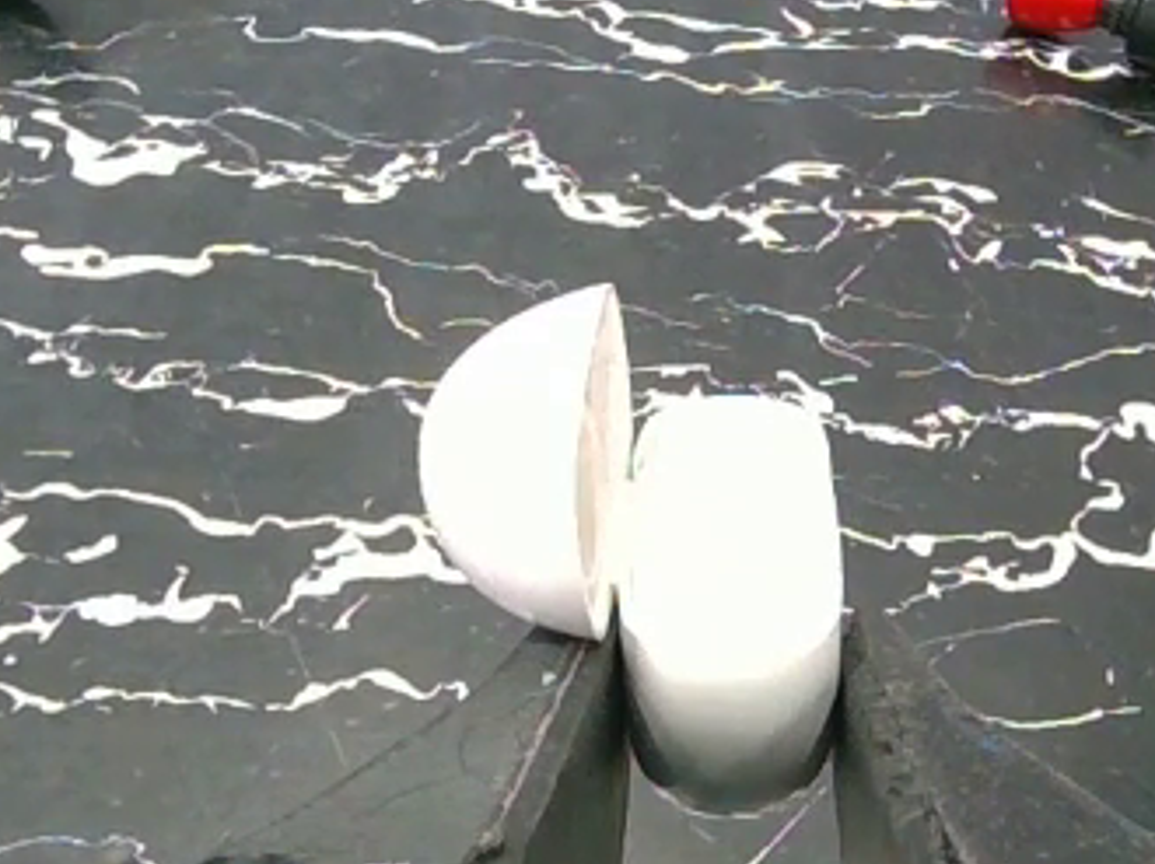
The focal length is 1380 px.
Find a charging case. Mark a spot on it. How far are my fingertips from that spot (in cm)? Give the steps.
Where the fingertips would meet: at (731, 639), depth ≈ 14.9 cm
Charging case: at (691, 526), depth ≈ 13.0 cm
Forward = object depth - fingertip depth = 13.0 - 14.9 = -1.9 cm
Right of the fingertips ≈ -0.4 cm
Down from the fingertips ≈ -1.3 cm
Distance = sqrt(forward^2 + right^2 + down^2) = sqrt((-1.9)^2 + (-0.4)^2 + (-1.3)^2) = 2.3 cm
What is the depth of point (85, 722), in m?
0.288
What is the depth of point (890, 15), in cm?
56.2
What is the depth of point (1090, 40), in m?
0.568
